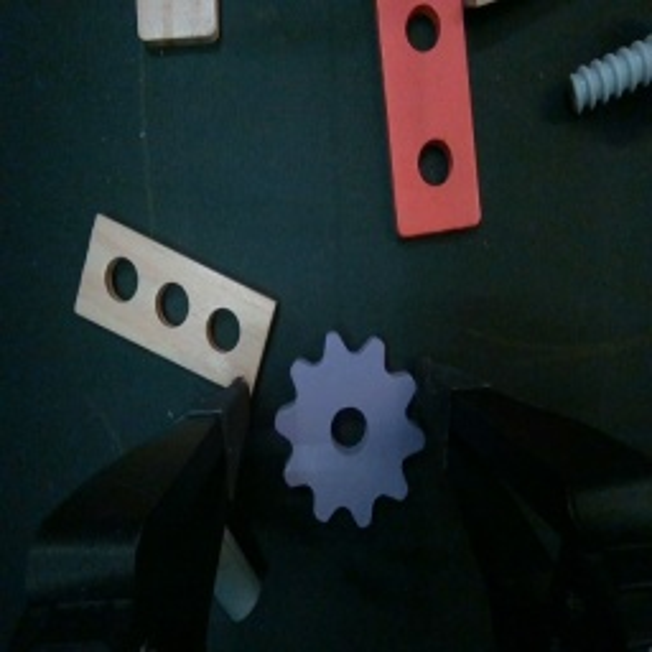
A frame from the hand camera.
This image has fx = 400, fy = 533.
Along the camera's viewing axis, the point at <54, 497> is 13 cm out.
The camera sees the point at <597, 24> at a depth of 12 cm.
Between the point at <301, 500> and the point at <597, 24>, the distance is 14 cm.
Looking through the camera, the point at <301, 500> is about 13 cm away.
